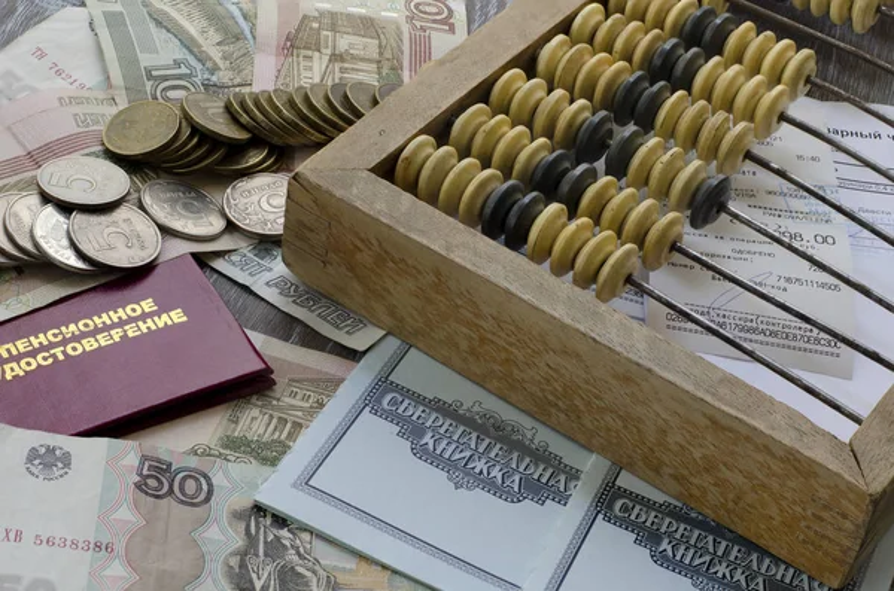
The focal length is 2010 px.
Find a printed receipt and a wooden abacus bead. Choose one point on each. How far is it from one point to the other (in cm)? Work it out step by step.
Printed receipt: pixel (768, 267), depth ≈ 54.6 cm
Wooden abacus bead: pixel (435, 174), depth ≈ 50.6 cm
Difference in the image plane ≈ 9.3 cm
Depth difference = 54.6 - 50.6 = 4.0 cm
Straight-line distance = √(difference in the image plane² + depth difference²) = √(9.3² + 4.0²) = 10.1 cm
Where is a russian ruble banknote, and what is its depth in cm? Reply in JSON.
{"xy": [294, 294], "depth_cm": 53.2}
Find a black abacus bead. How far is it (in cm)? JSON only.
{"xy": [523, 219], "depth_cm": 50.5}
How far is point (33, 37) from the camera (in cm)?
59.3
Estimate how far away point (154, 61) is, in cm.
59.0
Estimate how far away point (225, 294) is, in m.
0.534
